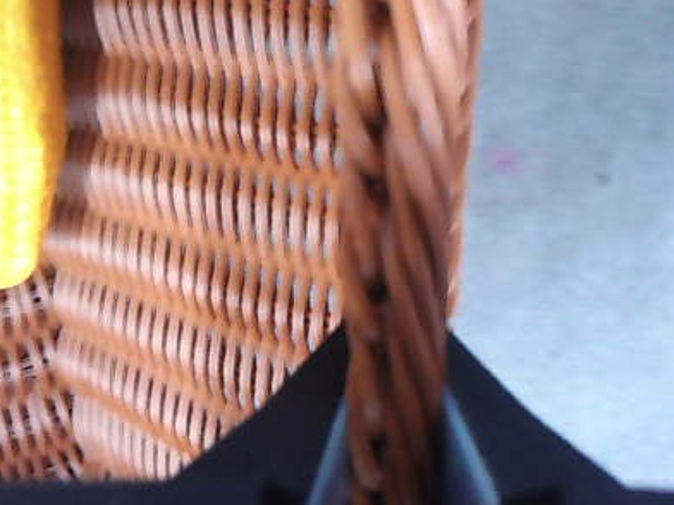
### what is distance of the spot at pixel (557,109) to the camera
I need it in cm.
approx. 29.0 centimetres

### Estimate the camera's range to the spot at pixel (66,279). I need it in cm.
approx. 23.8 centimetres

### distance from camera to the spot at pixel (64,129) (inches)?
approx. 8.5 inches

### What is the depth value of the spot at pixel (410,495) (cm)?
approx. 10.8 centimetres

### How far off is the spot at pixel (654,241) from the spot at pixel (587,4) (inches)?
approx. 3.7 inches

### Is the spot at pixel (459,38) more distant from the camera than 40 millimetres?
yes

